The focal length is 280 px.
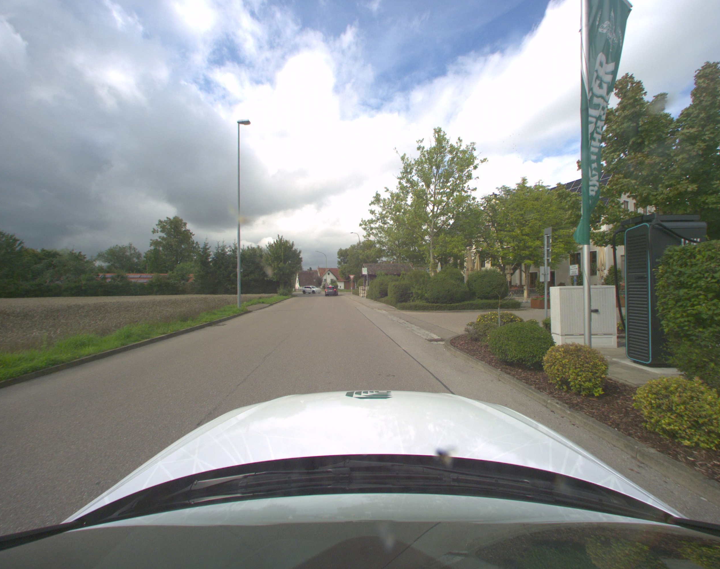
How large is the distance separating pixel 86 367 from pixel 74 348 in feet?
4.88

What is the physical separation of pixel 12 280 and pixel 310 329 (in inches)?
2068

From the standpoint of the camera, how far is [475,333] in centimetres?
698

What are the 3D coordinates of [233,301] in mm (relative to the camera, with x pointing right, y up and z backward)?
(-9457, -1261, -21055)

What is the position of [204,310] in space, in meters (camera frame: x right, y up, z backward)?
(-8.15, -1.36, -14.73)

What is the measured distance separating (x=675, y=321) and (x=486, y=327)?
328 cm

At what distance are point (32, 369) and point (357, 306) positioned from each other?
1611cm

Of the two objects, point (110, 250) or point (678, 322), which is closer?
point (678, 322)

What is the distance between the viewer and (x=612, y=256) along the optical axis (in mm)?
4821

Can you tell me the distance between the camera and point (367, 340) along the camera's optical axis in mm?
7826

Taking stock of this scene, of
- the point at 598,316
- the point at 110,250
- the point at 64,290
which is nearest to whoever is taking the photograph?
the point at 598,316

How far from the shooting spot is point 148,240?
77756mm

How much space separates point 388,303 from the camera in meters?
19.2

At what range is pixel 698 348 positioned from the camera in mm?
2810

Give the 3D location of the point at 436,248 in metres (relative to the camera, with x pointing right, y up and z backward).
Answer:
(6.37, 2.93, -22.88)

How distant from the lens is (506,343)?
14.9 ft

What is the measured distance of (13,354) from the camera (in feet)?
18.4

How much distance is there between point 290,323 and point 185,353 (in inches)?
220

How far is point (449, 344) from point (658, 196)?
6.09 m

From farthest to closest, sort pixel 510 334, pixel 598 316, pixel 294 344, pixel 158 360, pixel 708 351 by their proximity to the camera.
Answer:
1. pixel 294 344
2. pixel 158 360
3. pixel 598 316
4. pixel 510 334
5. pixel 708 351

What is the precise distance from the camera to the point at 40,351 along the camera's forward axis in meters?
6.17

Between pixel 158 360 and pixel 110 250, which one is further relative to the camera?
pixel 110 250

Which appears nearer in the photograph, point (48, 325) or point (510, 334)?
point (510, 334)
